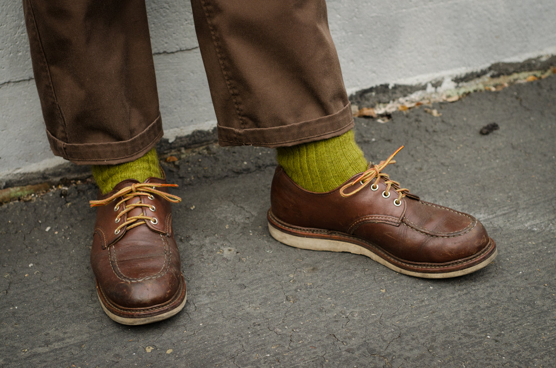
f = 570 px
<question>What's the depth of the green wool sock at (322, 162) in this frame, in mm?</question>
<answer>732 millimeters</answer>
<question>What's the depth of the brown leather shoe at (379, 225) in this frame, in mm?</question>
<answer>732 millimeters</answer>
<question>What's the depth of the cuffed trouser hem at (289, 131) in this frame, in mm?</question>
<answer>705 millimeters</answer>
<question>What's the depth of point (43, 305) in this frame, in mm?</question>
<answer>725 millimeters</answer>
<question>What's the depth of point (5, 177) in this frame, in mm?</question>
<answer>916 millimeters</answer>
